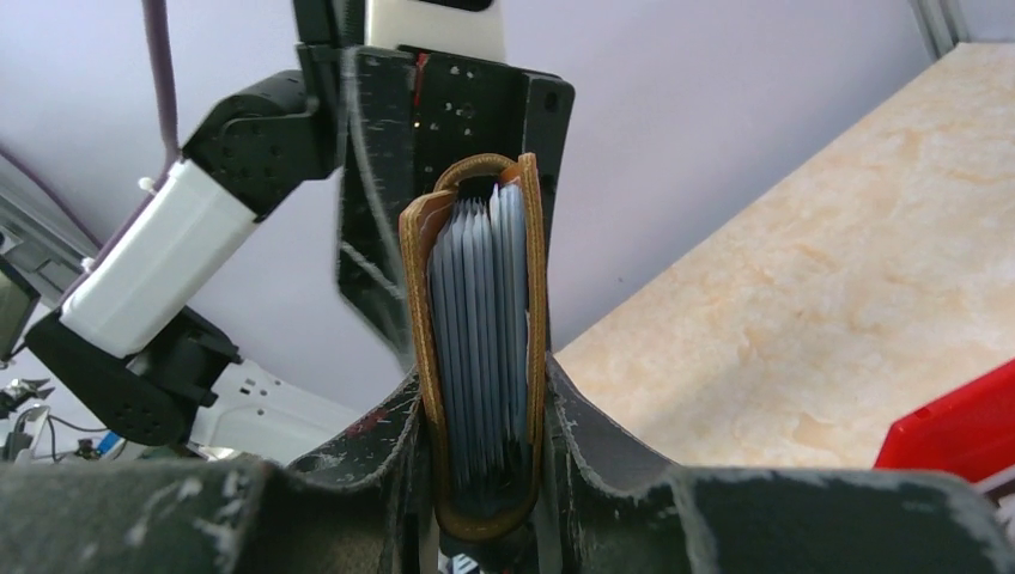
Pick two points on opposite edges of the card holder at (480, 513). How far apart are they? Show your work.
Actual span ≈ 2.7 cm
Edges: (415, 355), (545, 340)
Apparent span = √((545 − 415)² + (355 − 340)²) = 131 px
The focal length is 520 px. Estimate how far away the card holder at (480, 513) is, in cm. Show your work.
Distance = focal length × actual span / apparent span = 520 × 2.7 / 131 = 10.7 cm
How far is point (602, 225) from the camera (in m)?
0.71
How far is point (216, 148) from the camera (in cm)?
28.1
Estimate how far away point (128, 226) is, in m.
0.33
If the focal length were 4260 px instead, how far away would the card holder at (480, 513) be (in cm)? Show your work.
Distance = focal length × actual span / apparent span = 4260 × 2.7 / 131 = 87.8 cm
